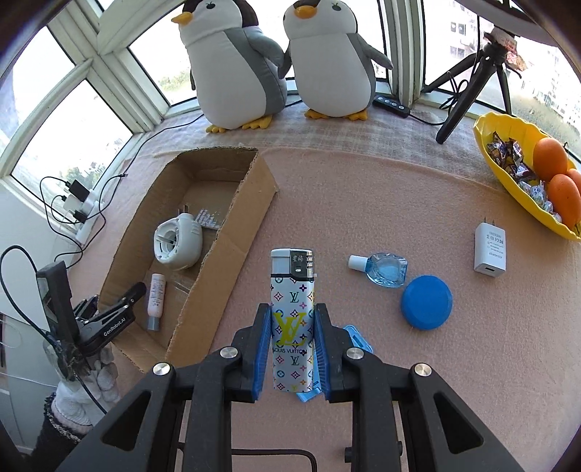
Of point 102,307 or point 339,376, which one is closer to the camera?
point 339,376

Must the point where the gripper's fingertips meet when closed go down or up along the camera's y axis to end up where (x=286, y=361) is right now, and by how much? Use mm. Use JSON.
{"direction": "down", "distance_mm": 22}

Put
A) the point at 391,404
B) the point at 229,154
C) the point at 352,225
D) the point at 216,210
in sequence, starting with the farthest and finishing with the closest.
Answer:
the point at 216,210, the point at 229,154, the point at 352,225, the point at 391,404

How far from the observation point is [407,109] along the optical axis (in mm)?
275

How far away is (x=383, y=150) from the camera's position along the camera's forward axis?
26.2cm

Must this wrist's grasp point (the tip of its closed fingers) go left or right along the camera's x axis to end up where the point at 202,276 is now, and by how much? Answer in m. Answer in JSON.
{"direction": "left", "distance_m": 0.076}

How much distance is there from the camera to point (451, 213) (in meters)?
0.201

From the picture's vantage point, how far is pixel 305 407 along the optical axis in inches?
6.62

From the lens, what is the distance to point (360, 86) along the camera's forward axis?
9.61 inches

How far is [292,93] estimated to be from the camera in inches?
14.71

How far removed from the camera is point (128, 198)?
1.316ft

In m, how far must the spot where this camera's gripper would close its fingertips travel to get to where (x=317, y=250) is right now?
0.109

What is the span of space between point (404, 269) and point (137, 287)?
1.038 ft

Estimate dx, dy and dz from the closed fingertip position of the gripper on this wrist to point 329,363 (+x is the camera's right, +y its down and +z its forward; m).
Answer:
(0.013, 0.005, -0.054)

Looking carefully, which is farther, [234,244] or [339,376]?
[234,244]

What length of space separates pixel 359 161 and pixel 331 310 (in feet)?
0.614

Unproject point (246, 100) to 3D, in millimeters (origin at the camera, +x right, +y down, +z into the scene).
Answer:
(-75, -255, 309)

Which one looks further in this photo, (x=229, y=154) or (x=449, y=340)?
(x=229, y=154)

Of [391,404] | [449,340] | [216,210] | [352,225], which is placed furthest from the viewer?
[216,210]

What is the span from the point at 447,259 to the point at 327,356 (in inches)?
7.14

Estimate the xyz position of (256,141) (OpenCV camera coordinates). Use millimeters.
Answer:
(-58, -184, 337)

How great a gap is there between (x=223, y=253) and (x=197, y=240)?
0.063m

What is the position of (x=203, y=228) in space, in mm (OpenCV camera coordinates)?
(-116, -31, 278)

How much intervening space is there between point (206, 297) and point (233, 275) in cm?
4.4

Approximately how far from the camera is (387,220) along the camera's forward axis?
0.724 ft

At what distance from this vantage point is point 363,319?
0.620ft

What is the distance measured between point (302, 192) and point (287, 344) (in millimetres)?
194
